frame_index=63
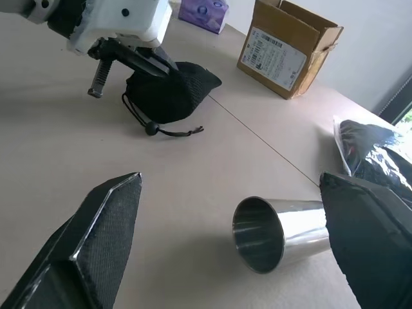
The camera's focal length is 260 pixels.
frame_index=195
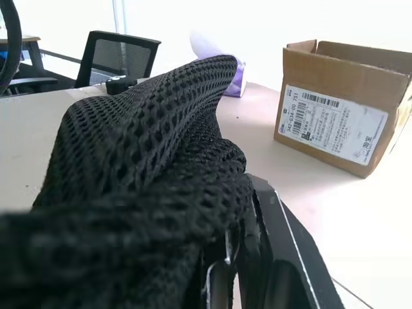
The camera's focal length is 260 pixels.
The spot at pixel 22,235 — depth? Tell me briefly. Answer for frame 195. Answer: Looks like 4.5 centimetres.
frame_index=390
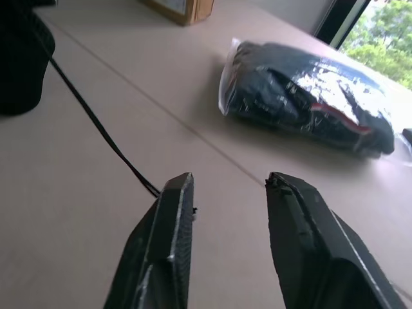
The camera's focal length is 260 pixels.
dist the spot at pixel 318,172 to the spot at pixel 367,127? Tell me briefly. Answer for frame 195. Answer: approx 7.6 centimetres
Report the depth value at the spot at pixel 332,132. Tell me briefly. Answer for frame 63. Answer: 43.0 centimetres or so.
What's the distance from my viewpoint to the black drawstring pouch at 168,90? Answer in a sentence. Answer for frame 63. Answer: I'd estimate 29.0 centimetres.
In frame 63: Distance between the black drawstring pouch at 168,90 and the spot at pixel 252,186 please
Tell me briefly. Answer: approx 14.3 centimetres
